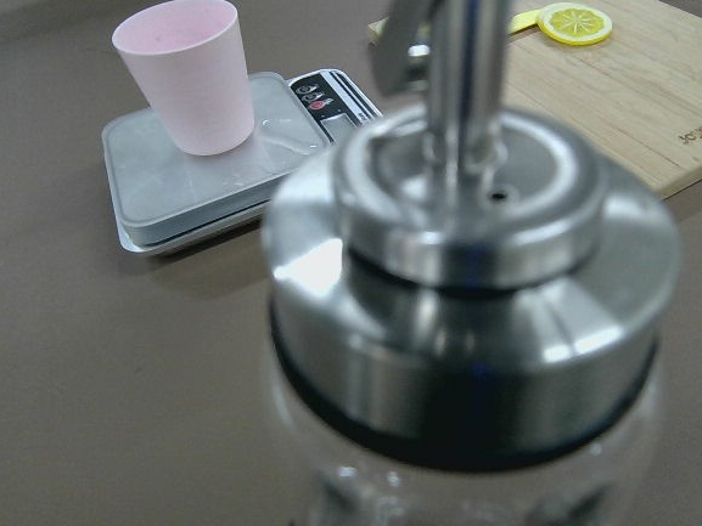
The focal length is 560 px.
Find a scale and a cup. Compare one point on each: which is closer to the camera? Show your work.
Scale: at (175, 198), depth ≈ 36.3 cm
Cup: at (181, 51), depth ≈ 32.1 cm
Comparison: 32.1 < 36.3
Answer: cup
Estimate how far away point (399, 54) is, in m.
0.154
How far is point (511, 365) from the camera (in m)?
0.164
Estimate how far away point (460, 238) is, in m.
0.159
